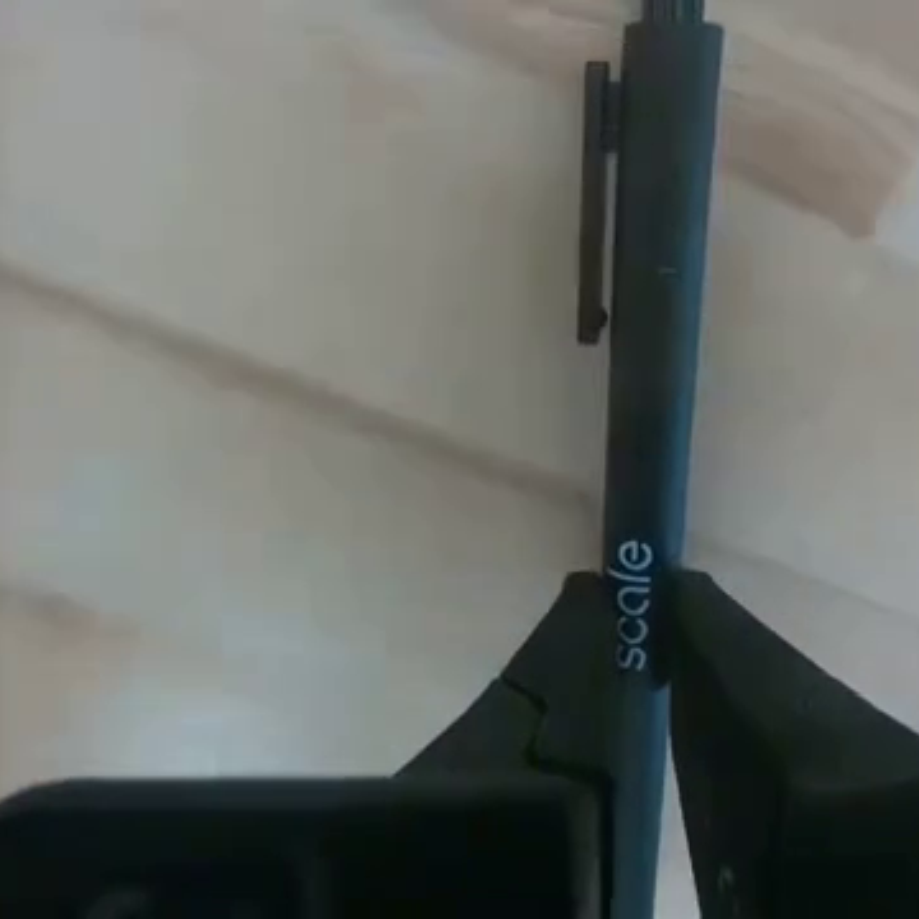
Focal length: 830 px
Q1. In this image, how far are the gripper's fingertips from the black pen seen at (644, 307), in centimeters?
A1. 4.1 centimeters from the fingertips.

